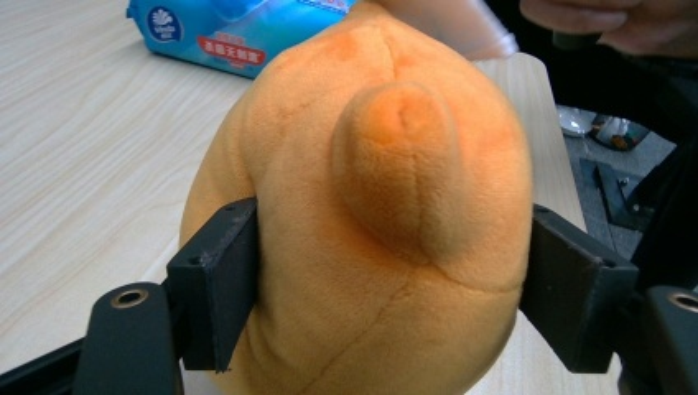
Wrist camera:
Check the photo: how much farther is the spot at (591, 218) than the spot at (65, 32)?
820 mm.
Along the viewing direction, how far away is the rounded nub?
60 mm.
